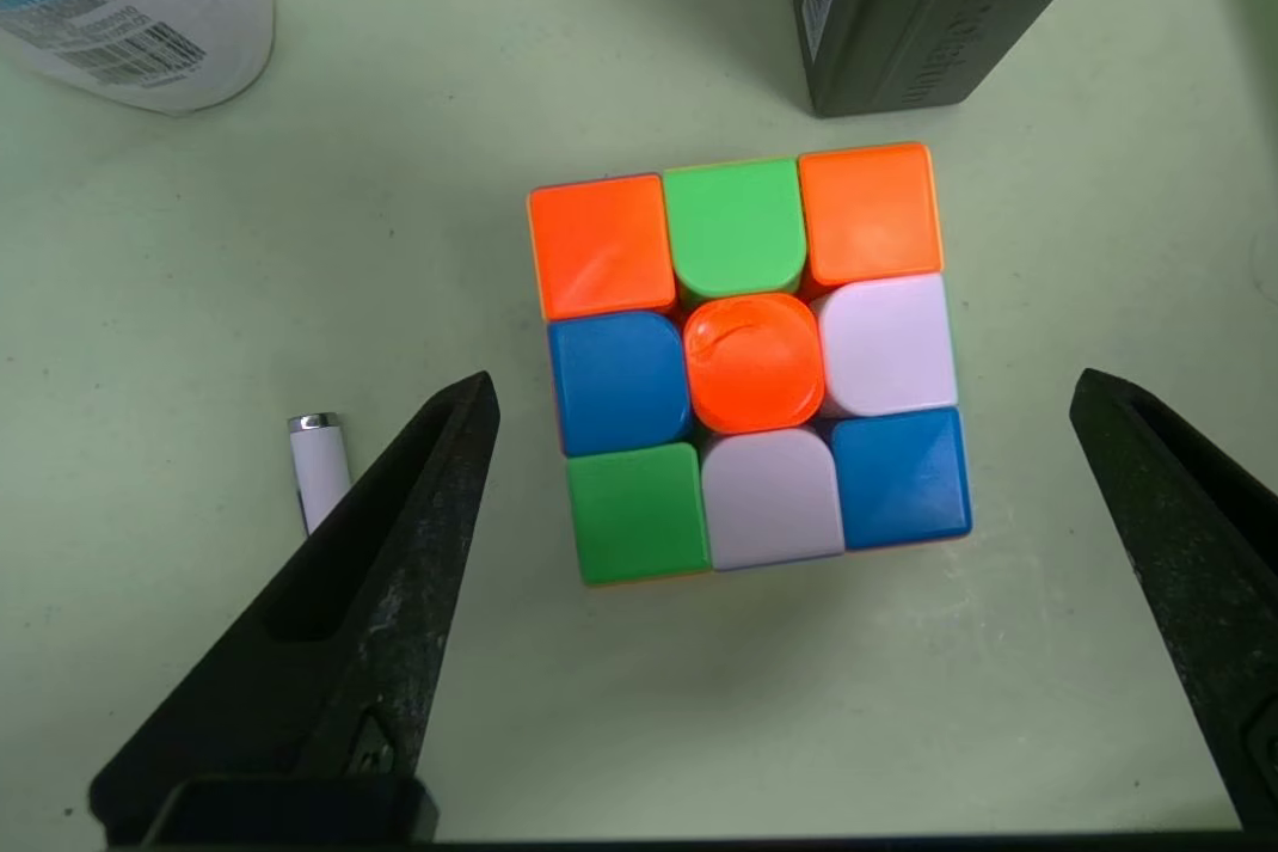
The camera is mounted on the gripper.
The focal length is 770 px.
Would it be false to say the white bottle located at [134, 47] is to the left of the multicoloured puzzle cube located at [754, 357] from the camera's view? no
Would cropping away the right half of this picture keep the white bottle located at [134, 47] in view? yes
